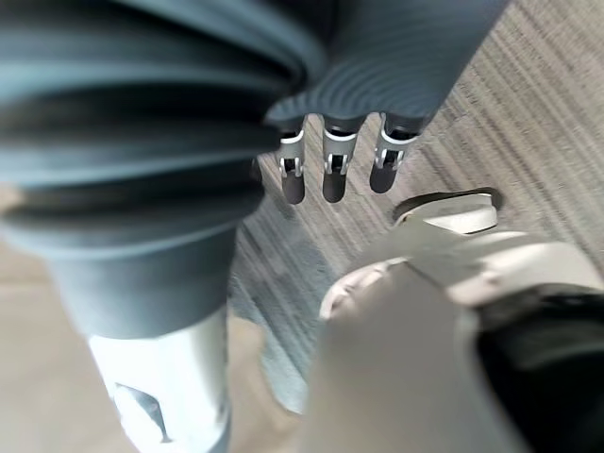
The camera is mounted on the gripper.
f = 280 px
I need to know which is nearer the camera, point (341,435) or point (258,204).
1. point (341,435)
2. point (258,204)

2. point (258,204)

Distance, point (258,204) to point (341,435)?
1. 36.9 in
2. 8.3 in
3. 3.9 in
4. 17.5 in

3. 3.9 in

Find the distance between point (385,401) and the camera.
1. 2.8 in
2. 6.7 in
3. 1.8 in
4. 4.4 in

4. 4.4 in

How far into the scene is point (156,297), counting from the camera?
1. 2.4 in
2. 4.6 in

1. 2.4 in

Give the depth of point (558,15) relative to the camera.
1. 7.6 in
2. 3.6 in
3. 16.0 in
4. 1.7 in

3. 16.0 in

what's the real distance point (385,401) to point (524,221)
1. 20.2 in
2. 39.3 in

1. 20.2 in

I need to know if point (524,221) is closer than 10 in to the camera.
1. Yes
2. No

2. No

